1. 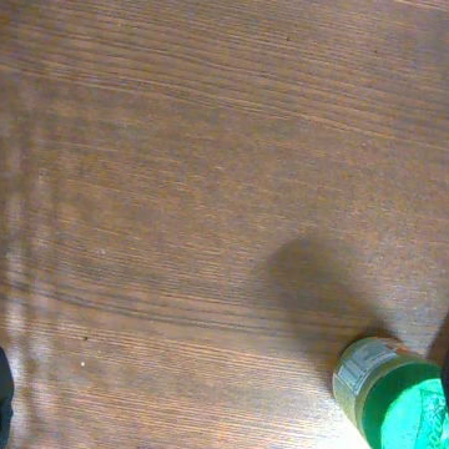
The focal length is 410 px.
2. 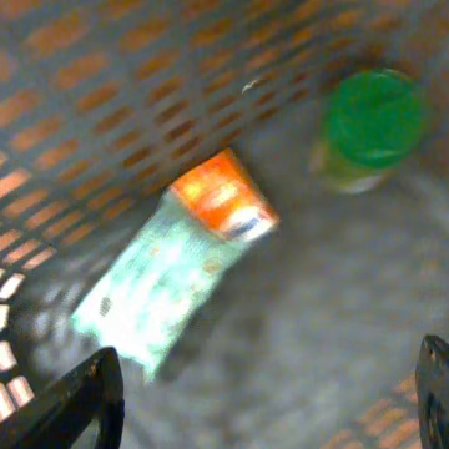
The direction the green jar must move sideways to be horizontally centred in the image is left.
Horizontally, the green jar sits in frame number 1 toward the right.
